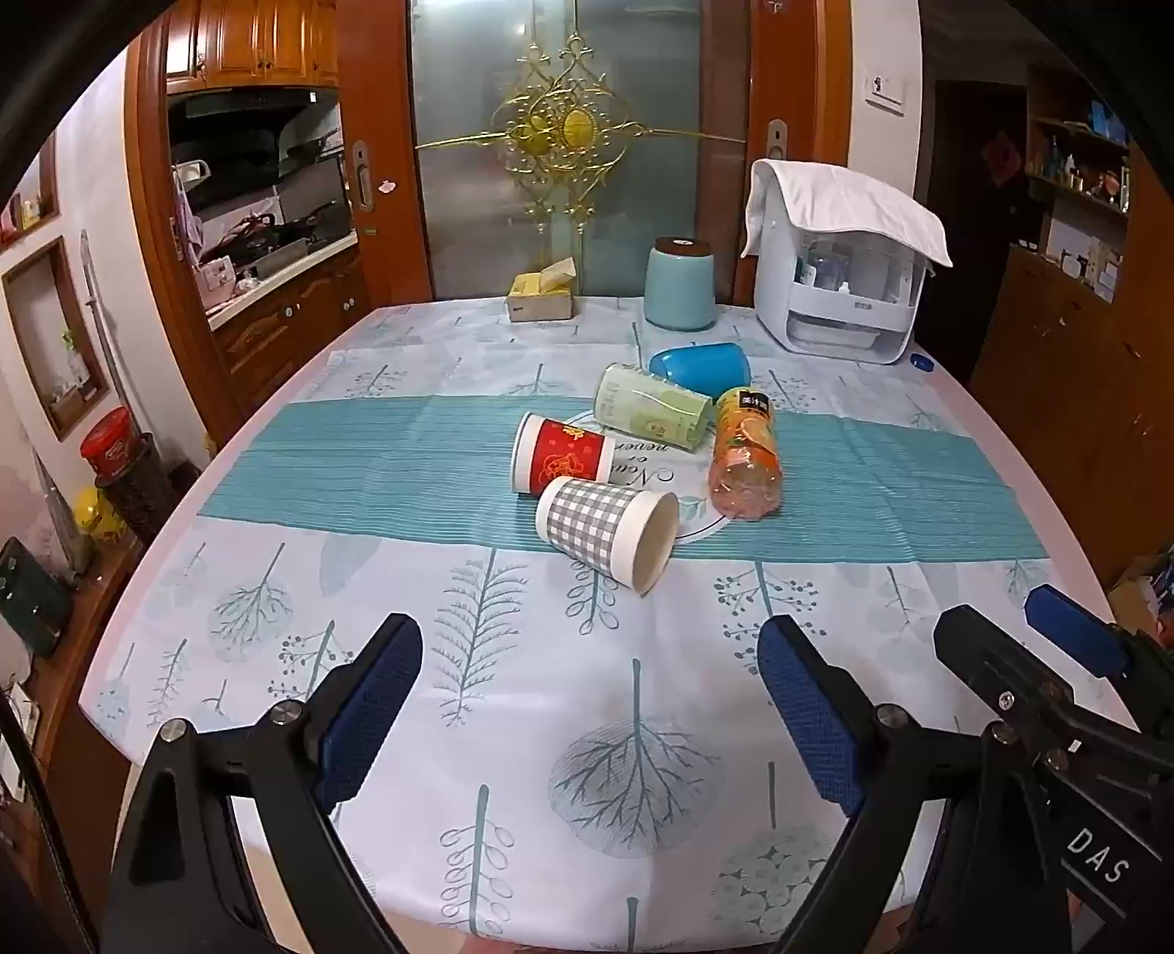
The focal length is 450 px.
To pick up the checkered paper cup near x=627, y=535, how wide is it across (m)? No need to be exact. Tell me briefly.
Just about 0.06 m.
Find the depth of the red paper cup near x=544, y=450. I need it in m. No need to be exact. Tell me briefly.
0.35 m from the camera.
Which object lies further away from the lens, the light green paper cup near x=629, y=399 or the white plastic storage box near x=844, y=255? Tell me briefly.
The white plastic storage box, it's more distant.
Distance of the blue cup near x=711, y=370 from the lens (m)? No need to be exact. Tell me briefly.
0.46 m from the camera.
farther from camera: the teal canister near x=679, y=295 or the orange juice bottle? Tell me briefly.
The teal canister lies farther out.
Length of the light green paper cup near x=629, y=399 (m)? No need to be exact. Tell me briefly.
About 0.11 m.
